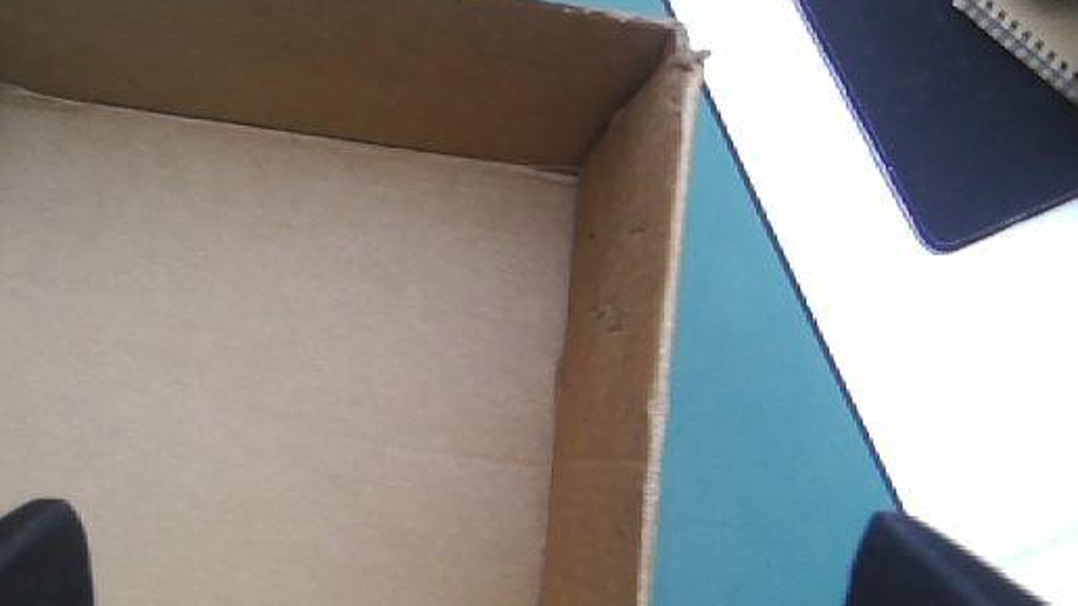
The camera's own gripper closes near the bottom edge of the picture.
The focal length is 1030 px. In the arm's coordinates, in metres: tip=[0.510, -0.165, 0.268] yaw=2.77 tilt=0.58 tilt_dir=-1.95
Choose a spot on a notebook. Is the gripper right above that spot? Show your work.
Notebook: at (974, 141)
Going straight down, the gripper lands at: (453, 548)
Gap right in the picture: about 0.182 m
Gap up in the picture: about 0.146 m
Picture right, in the arm's axes = (cos(yaw), sin(yaw)) = (cos(2.77), sin(2.77)) = (-0.932, 0.363)
Picture up, in the arm's axes = (-sin(yaw), cos(yaw)) = (-0.363, -0.932)
Move = gap right * picture right + gap up * picture up = 0.182 * (-0.932, 0.363) + 0.146 * (-0.363, -0.932) = (-0.223, -0.070) m
Goal = tip + move = (0.510, -0.165) + (-0.223, -0.070) = (0.287, -0.235) m
Distance to move = sqrt((-0.223)^2 + (-0.070)^2) = 0.234 m
Lined up (within 0.02 m)? 0.234 >= 0.02, so no
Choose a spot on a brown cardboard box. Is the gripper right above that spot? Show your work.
Brown cardboard box: at (274, 262)
Going straight down, the gripper lands at: (453, 548)
Gap right in the picture: about -0.062 m
Gap up in the picture: about 0.092 m
Picture right, in the arm's axes = (cos(yaw), sin(yaw)) = (cos(2.77), sin(2.77)) = (-0.932, 0.363)
Picture up, in the arm's axes = (-sin(yaw), cos(yaw)) = (-0.363, -0.932)
Move = gap right * picture right + gap up * picture up = -0.062 * (-0.932, 0.363) + 0.092 * (-0.363, -0.932) = (0.024, -0.108) m
Goal = tip + move = (0.510, -0.165) + (0.024, -0.108) = (0.534, -0.273) m
Distance to move = sqrt(0.024^2 + (-0.108)^2) = 0.111 m
Lined up (within 0.02 m)? 0.111 >= 0.02, so no
